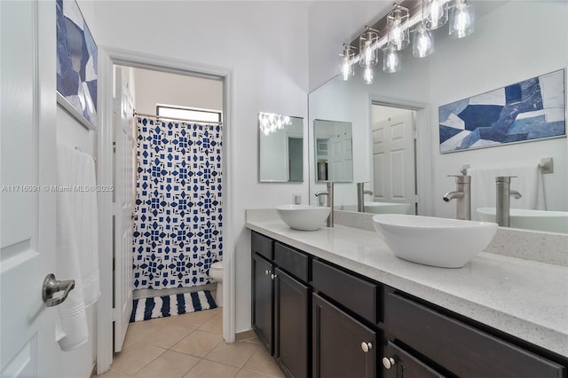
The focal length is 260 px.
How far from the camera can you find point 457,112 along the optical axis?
1241mm

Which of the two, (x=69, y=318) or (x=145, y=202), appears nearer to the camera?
(x=69, y=318)

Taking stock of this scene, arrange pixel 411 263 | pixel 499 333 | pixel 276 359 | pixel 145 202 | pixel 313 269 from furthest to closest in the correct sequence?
pixel 145 202 > pixel 276 359 > pixel 313 269 > pixel 411 263 > pixel 499 333

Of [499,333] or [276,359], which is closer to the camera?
[499,333]

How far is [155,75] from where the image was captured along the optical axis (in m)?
3.38

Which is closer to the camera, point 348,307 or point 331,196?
point 348,307

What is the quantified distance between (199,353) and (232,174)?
1304 mm

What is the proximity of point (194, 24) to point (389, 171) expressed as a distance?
5.75 feet

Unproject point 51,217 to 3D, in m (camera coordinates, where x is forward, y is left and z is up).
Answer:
(0.71, 0.63, -0.08)

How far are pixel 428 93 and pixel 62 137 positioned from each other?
1.78m

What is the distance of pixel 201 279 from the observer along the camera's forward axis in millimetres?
3008

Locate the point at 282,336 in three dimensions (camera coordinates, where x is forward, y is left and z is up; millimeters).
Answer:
(1535, 8, -862)

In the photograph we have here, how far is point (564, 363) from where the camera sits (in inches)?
18.6

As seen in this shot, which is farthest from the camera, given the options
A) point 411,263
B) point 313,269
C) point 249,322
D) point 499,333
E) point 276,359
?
point 249,322

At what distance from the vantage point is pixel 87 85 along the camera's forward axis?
1.44 metres

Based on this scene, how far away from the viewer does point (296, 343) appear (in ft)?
4.48

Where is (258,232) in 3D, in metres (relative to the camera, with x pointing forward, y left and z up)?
(1.88, 0.18, -0.31)

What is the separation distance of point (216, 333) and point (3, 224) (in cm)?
197

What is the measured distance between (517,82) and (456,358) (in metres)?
1.05

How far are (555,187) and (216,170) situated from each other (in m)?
2.82

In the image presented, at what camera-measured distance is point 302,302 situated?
1.30m

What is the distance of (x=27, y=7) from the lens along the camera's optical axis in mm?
580

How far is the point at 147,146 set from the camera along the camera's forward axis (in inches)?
111
